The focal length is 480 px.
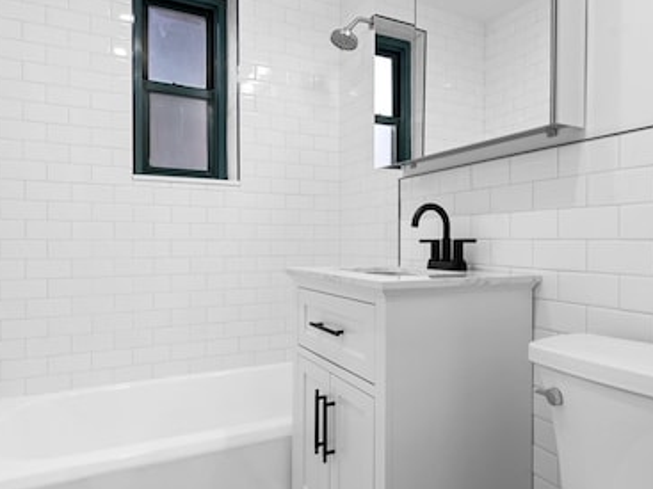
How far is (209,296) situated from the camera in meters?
2.40

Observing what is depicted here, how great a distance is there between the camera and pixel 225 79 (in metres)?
2.54

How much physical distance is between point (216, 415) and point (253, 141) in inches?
54.4

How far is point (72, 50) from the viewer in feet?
6.88

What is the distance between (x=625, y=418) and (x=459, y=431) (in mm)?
487

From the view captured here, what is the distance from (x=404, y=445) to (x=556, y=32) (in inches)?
45.1

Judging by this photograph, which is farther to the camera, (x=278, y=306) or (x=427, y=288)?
(x=278, y=306)

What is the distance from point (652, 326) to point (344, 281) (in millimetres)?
747

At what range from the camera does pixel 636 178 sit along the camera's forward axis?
111 cm

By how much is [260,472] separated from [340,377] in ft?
2.07

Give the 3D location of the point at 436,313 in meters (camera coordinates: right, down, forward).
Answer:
(0.29, 0.18, 1.21)

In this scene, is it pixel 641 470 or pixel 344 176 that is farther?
pixel 344 176

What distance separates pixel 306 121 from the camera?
101 inches

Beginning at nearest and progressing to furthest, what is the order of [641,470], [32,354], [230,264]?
[641,470] < [32,354] < [230,264]

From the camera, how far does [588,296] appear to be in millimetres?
1217

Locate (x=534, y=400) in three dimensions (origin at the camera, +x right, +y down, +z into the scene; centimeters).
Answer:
(61, 46, 136)

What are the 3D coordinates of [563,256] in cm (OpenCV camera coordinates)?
(66, 3, 129)

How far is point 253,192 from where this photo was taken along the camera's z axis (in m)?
2.47

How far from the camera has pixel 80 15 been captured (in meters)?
2.11

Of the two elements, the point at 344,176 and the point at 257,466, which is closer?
the point at 257,466

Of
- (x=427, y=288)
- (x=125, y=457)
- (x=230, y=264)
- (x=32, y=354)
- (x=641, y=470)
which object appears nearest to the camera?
(x=641, y=470)

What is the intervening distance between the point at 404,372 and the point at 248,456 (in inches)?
32.6

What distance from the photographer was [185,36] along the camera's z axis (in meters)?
2.55
